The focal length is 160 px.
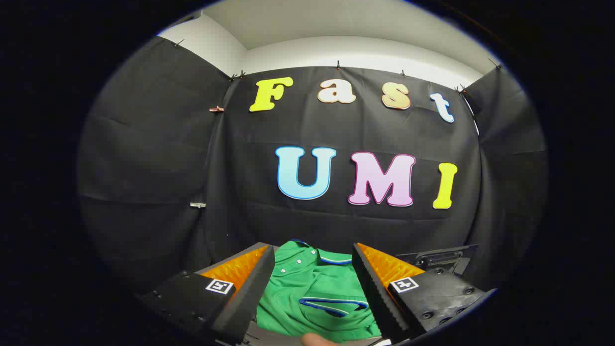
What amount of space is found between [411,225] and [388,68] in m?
1.312

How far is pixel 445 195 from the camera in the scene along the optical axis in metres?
0.715

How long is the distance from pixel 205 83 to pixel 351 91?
1050mm

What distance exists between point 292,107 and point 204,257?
1.356m

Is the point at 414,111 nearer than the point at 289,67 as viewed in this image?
Yes

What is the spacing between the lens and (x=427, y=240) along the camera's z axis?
71.2 cm

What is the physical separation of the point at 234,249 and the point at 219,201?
41.8 cm

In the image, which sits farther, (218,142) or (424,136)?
(218,142)

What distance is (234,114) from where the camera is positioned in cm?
101.1

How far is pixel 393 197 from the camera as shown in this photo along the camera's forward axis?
0.804m

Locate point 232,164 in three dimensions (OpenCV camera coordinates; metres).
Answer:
(-0.501, -0.066, 0.982)

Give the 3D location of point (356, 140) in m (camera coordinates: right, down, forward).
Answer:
(0.277, -0.218, 0.875)

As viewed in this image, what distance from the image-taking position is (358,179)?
856 mm

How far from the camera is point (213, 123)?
38.23 inches

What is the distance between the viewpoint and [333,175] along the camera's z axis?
0.884 meters

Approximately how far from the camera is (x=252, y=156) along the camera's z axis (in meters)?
0.967

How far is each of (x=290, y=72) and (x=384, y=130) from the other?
854 mm

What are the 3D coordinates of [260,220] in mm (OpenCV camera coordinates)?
(-297, 337, 934)

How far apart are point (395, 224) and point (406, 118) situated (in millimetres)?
751

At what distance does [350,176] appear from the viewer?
34.10 inches
